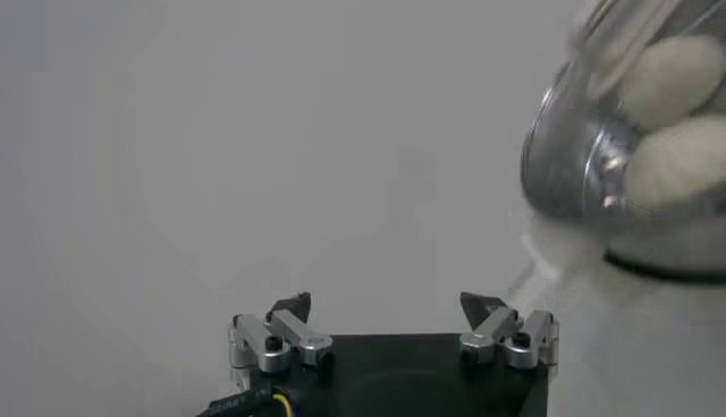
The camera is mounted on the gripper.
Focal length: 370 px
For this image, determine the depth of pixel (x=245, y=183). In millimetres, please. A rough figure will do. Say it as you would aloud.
Six hundred four millimetres.
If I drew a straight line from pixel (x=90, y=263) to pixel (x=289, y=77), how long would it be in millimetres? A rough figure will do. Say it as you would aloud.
Four hundred eighty-six millimetres.
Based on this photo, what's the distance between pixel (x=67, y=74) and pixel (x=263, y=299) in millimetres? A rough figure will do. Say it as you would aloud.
Four hundred seventy millimetres.
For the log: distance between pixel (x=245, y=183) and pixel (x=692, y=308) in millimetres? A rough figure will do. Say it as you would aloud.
Five hundred sixty-eight millimetres.
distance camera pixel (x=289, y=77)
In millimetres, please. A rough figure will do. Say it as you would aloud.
Five hundred fifty-seven millimetres.
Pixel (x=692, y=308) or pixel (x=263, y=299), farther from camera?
Pixel (x=263, y=299).
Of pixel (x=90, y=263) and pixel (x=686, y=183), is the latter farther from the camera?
Nope.
